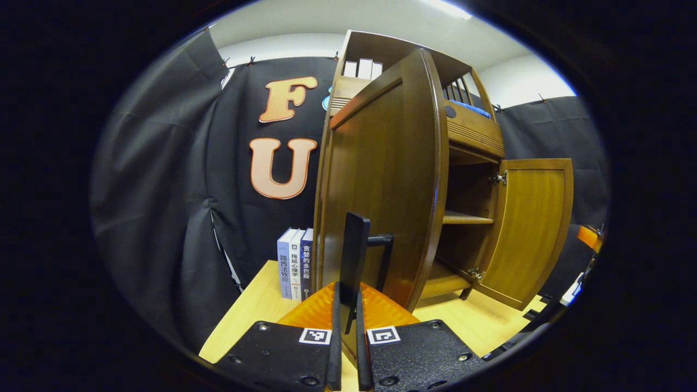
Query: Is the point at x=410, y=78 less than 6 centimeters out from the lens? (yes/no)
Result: no
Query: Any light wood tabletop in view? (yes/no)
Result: yes
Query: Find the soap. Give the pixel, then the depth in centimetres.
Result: no soap in this image
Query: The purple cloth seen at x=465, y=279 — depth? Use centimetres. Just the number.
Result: purple cloth not found
